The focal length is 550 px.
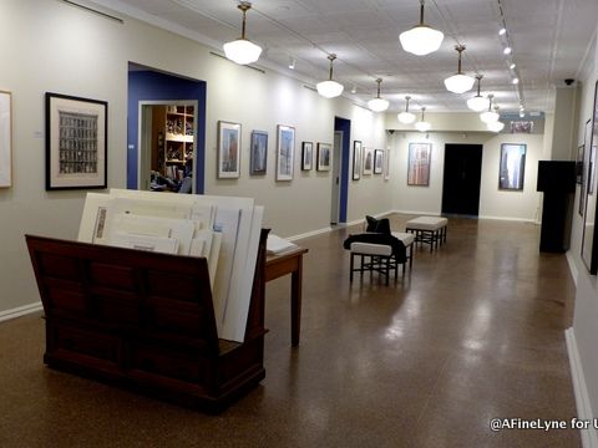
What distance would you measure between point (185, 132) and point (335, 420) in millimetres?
7918

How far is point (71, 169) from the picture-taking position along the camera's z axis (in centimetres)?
561

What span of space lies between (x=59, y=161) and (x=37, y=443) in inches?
126

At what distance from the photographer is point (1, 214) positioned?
502 cm

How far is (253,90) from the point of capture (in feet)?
29.0

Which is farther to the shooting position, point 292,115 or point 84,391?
point 292,115

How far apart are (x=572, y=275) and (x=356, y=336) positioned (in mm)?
4728

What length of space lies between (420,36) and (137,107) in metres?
5.02

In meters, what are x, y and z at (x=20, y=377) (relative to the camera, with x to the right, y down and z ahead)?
(-1.87, 1.03, 3.77)

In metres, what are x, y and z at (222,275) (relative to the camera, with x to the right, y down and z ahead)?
(-0.48, 0.33, 3.50)

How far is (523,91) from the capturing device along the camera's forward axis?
37.9 ft

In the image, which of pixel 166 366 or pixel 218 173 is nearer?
pixel 166 366

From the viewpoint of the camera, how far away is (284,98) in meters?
9.87

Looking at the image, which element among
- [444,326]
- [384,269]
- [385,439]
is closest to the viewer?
[385,439]

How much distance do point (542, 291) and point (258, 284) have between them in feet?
15.4

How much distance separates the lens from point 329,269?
25.7ft

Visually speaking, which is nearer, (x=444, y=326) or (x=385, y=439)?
(x=385, y=439)

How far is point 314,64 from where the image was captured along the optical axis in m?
9.26

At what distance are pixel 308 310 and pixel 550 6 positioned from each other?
13.3 feet

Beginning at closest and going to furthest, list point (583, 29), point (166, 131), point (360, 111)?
point (583, 29) → point (166, 131) → point (360, 111)

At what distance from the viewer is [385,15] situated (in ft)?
20.5

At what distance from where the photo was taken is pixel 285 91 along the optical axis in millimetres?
9889

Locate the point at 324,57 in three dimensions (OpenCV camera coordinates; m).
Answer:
(0.41, -2.63, 8.73)
